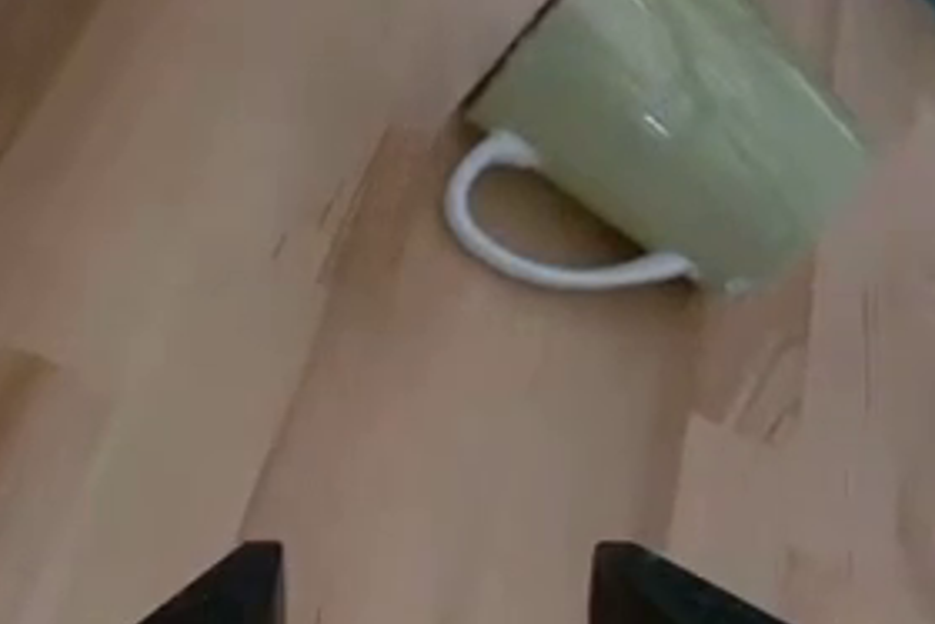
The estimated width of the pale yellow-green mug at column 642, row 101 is 12.1 cm.
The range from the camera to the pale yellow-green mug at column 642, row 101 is 35.0 cm.
